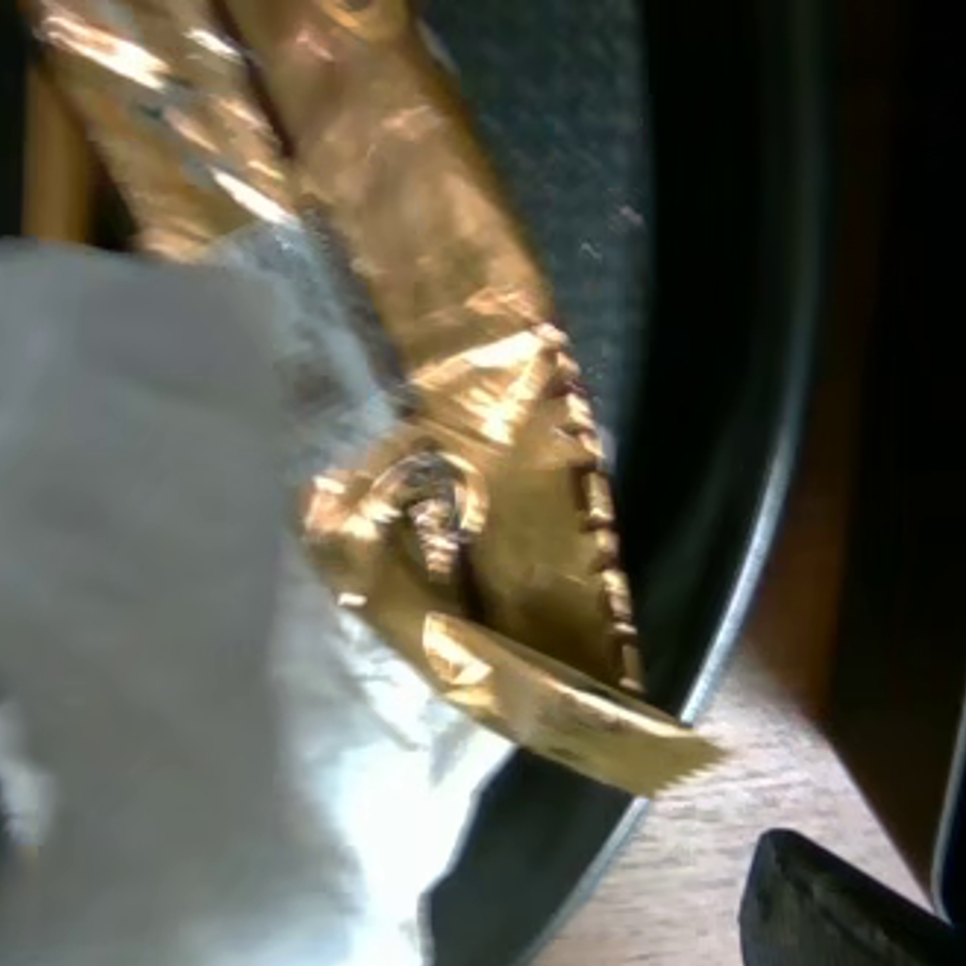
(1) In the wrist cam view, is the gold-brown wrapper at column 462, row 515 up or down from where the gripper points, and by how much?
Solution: Up by 0.023 m.
